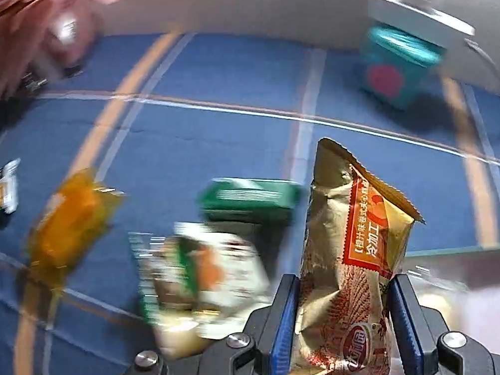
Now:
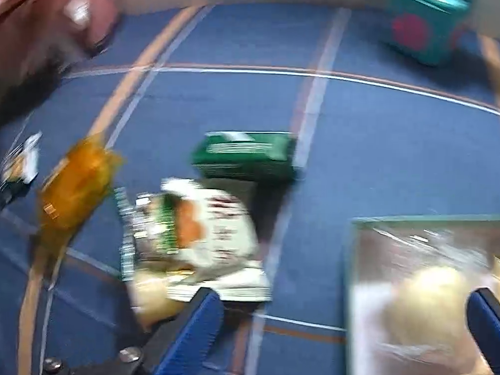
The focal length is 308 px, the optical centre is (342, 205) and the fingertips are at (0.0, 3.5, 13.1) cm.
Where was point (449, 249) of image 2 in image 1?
[436, 280]
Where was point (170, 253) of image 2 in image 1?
[192, 295]
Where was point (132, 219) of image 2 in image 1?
[150, 263]
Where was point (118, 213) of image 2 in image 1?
[133, 256]
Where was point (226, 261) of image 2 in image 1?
[244, 299]
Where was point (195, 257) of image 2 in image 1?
[217, 298]
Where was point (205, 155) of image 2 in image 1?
[216, 201]
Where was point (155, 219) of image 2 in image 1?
[173, 263]
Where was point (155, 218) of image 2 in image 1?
[173, 262]
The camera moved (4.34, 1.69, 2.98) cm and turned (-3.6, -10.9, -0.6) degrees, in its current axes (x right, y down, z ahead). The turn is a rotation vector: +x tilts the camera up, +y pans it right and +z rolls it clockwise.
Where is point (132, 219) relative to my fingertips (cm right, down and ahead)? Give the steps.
Match in image 1: (150, 263)
Lens distortion: too large to triangulate
Depth by eye ≈ 16.4 cm
Right of the camera ≈ -13.5 cm
Down from the camera ≈ 1.0 cm
From the fingertips = (right, down, depth) - fingertips = (-13.5, 1.0, 16.4) - (0.0, 3.5, 13.1) = (-13.5, -2.5, 3.3) cm
Between the fingers? no
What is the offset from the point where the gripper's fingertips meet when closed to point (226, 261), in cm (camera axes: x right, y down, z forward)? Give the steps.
Match in image 1: (244, 299)
Lens distortion: small
Without the rotation = (244, 299) rotated by (3.6, 10.9, 0.6) degrees = (306, 274)
Disparity in x = 306 - 226 = 80 px
Pixels from centre = 306 - 342 = -36 px
Depth = (focal length * move right - pixels from centre * move ahead) / disparity = (308 * 4.34 - (-36) * 2.98) / 80 = (1336.72 - (-107.28)) / 80 = 1444 / 80 = 18.1 cm
Right of the camera ≈ -7.3 cm
Down from the camera ≈ 3.5 cm
From the fingertips = (right, down, depth) - fingertips = (-7.3, 3.5, 18.1) - (0.0, 3.5, 13.1) = (-7.3, 0.0, 5.0) cm
Between the fingers? no
